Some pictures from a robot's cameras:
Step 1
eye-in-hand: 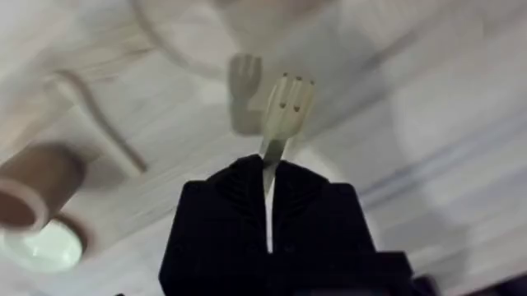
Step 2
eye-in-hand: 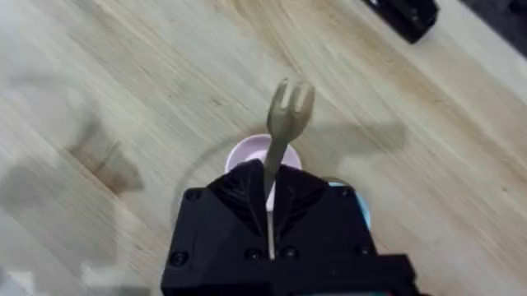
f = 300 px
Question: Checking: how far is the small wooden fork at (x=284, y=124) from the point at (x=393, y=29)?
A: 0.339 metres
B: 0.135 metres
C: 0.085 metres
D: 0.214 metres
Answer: D

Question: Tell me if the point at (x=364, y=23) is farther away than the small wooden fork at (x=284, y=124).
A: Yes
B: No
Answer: A

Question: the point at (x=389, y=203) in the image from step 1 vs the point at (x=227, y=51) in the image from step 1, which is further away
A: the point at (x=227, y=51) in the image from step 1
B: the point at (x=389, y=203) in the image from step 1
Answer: B

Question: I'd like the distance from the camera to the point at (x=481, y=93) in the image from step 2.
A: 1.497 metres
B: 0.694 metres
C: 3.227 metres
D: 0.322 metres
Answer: D

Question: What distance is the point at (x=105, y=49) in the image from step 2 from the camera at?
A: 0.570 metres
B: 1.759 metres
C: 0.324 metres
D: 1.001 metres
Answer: C

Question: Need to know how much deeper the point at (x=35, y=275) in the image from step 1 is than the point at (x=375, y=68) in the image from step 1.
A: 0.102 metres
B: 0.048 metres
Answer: A

